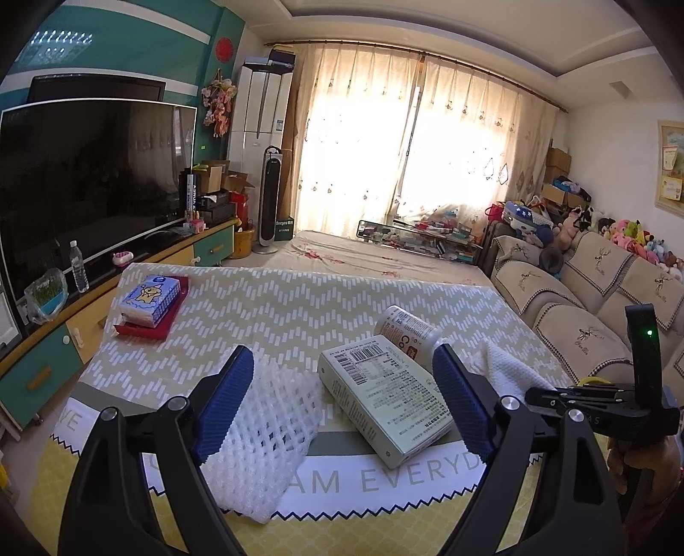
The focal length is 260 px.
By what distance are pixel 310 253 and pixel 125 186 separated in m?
1.388

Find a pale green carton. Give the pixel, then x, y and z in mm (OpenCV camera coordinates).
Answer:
[384,397], at (35, 89, 187)

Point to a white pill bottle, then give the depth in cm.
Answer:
(406, 337), 25.6 cm

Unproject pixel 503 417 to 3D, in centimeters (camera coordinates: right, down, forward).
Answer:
(5.1, 4.2, 6.2)

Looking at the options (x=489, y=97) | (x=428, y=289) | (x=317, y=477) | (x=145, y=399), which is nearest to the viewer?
(x=317, y=477)

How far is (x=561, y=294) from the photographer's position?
1263mm

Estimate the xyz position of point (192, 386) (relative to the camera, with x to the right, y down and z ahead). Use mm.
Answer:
(-130, 92, 195)

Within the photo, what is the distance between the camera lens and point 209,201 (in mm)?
1652

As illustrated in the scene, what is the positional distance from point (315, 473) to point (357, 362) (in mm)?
102

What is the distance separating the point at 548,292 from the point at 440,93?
2117 millimetres

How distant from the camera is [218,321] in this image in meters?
0.279

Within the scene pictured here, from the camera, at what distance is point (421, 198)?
8.325ft

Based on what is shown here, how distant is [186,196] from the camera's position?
1.550 m

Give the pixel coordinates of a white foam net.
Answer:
(273, 427)

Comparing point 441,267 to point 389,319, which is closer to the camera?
point 389,319

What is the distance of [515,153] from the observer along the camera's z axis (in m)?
2.094

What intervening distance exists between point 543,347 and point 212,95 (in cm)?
249.0

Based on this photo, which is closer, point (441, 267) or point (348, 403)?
point (348, 403)

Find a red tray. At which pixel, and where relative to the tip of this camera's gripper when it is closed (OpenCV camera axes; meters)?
[162, 327], offset (-0.198, 0.015, 0.113)

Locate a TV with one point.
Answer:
(86,188)

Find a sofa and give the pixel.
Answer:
[599,299]

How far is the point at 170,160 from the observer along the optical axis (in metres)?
1.349

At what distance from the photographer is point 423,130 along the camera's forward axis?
7.287ft
